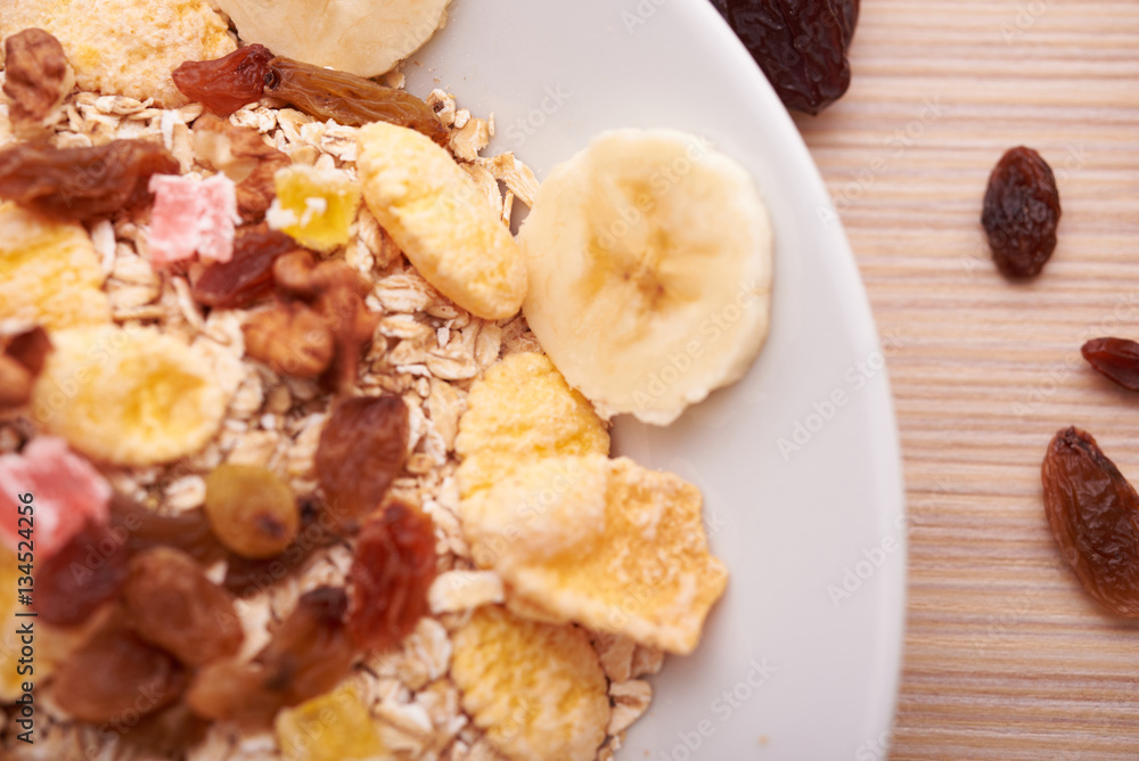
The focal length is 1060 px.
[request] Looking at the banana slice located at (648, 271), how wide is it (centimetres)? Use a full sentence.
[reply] The width across the banana slice located at (648, 271) works out to 2.6 cm.
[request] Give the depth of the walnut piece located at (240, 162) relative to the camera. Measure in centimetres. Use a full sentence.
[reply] The range from the camera to the walnut piece located at (240, 162) is 11.6 cm.
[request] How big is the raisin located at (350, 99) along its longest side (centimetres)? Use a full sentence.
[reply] Measured end to end, the raisin located at (350, 99) is approximately 2.2 cm.
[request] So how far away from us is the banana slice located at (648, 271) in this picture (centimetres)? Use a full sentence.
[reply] Along the camera's viewing axis, the banana slice located at (648, 271) is 11.8 cm out.
